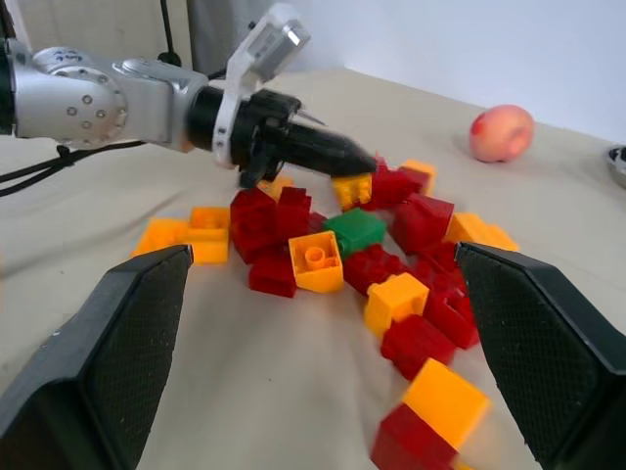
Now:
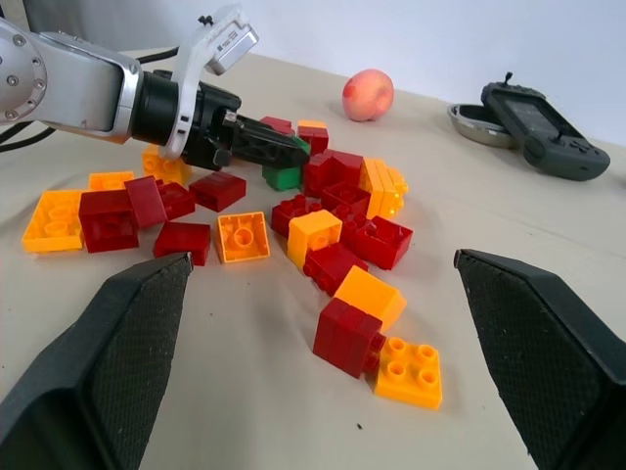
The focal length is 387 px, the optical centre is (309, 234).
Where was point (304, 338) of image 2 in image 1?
[364, 436]
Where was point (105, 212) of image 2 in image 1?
hidden
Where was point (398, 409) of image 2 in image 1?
out of view
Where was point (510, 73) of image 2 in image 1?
out of view
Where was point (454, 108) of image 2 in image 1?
[614, 150]
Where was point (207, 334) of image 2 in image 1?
[259, 405]
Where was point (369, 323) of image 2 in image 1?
[439, 451]
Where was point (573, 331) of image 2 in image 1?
on the gripper
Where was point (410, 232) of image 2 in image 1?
hidden
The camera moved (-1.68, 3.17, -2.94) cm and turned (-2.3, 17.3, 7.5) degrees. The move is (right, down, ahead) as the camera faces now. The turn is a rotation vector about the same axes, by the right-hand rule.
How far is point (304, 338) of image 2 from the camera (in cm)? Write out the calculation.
Match in image 1: (364, 436)
Lens distortion: small
Corrected for the turn = (364, 436) rotated by (2.3, -17.3, -7.5) degrees = (271, 414)
Disparity in y = 414 - 338 = 76 px
Pixels from centre = 414 - 234 = 180 px
Depth = (focal length * move down - pixels from centre * move ahead) / disparity = (387 * 3.17 - 180 * (-2.94)) / 76 = (1226.79 - (-529.2)) / 76 = 1755.99 / 76 = 23.1 cm
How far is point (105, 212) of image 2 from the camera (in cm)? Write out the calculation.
Match in image 1: hidden, so can't triangulate
Depth: about 24.9 cm
